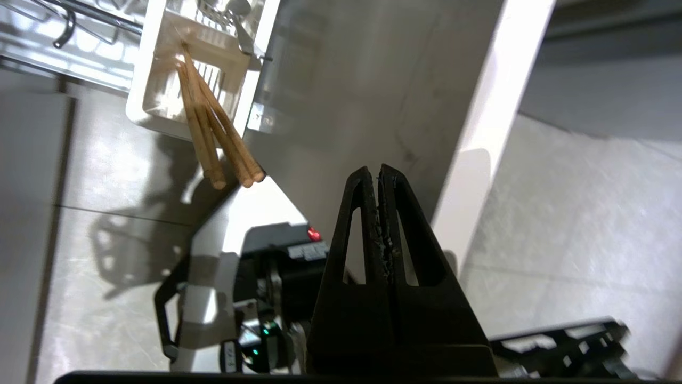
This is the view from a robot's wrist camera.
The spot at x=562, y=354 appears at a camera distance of 45.9 cm.
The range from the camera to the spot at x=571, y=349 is 46.4 cm.
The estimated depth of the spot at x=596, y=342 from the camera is 47.3 cm.
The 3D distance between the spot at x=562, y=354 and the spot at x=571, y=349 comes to 1.7 cm.
